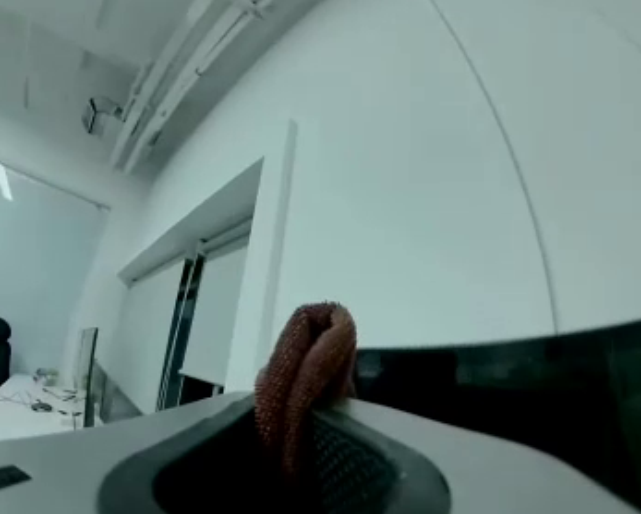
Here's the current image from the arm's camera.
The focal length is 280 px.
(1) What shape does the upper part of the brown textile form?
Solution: A folded, rounded loop.
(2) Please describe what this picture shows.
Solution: The picture shows a reddish-brown cloth held at a dark gripper in a white-walled room, with a window, a cluttered white desk and ceiling fixtures in the background.
(3) Check which of the cloth @ (303, 363) and the spot at (128, 45) is farther from the camera. Answer in a sentence.
Solution: Of the pair the cloth @ (303, 363) and the spot at (128, 45), the one farther out is the spot at (128, 45).
(4) In terms of distance from the camera, does the spot at (403, 352) exceed the spot at (372, 257)?
Solution: No
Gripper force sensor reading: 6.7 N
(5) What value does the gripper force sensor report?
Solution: 6.7 N
(6) I want to know how far the spot at (481, 87) is from the camera. Answer in a sentence.
Solution: The camera is separated from the spot at (481, 87) by 399 millimetres.
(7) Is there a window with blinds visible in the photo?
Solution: Yes, a window with pale blinds is visible.
(8) Please estimate how far the spot at (248, 259) lies from the cloth @ (303, 363). Answer in a sentence.
Solution: The cloth @ (303, 363) lies at a distance from the spot at (248, 259) of about 572 millimetres.
